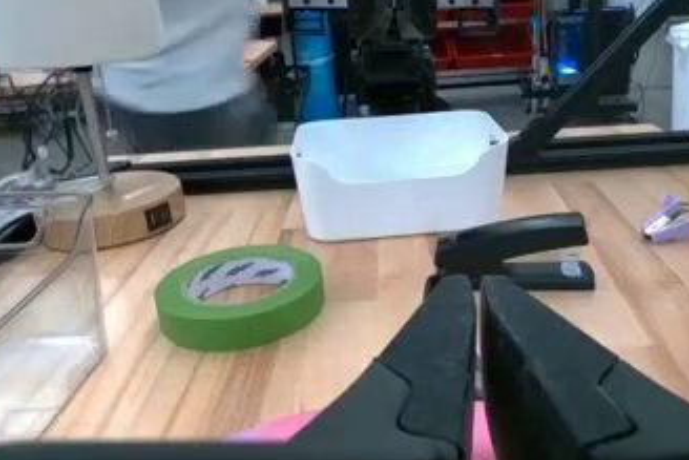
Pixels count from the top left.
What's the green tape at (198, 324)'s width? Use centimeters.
Around 11.4cm, I'd say.
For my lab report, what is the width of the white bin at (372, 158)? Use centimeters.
Just about 18.5cm.
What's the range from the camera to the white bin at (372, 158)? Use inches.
Roughly 27.9in from the viewpoint.
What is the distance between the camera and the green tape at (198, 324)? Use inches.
The camera is 17.8in from the green tape at (198, 324).
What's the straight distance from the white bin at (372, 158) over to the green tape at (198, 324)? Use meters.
Around 0.302m.
